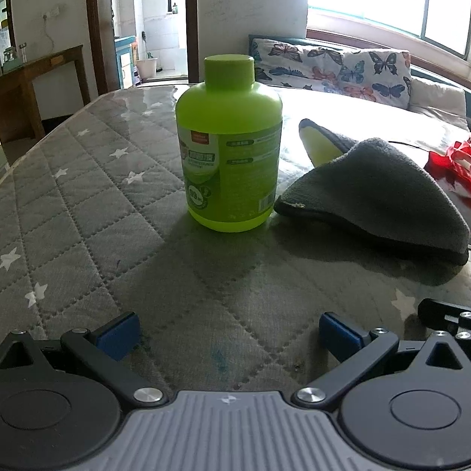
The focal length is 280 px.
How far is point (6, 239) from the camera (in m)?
0.20
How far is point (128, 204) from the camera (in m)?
0.23
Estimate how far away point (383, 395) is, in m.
0.05
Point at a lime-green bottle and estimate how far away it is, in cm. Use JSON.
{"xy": [228, 147], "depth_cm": 15.2}
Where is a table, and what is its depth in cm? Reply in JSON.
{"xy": [78, 207], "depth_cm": 22.7}
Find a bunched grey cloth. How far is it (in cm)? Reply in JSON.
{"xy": [375, 192], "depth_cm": 18.7}
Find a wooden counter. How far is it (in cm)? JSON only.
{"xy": [12, 106], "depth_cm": 169.0}
